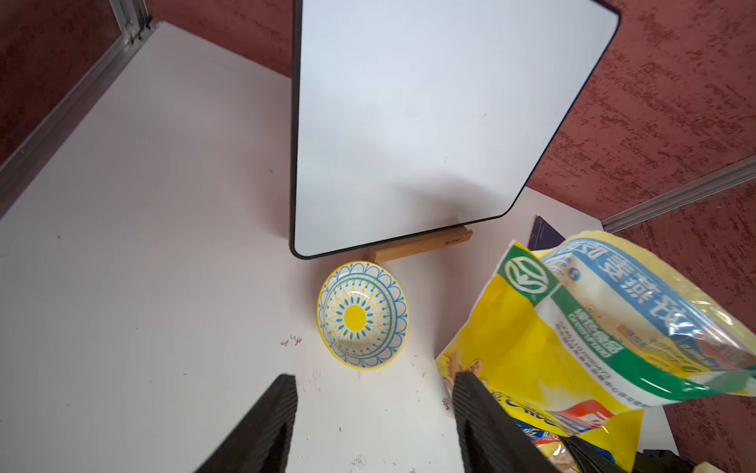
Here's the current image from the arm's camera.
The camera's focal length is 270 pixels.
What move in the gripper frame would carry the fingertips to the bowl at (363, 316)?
left: 1.6cm, down: 17.4cm, forward: 21.8cm
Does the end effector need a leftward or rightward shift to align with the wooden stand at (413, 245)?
right
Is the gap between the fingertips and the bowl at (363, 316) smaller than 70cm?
yes
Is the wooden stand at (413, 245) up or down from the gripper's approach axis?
down
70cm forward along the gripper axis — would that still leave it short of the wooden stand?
no
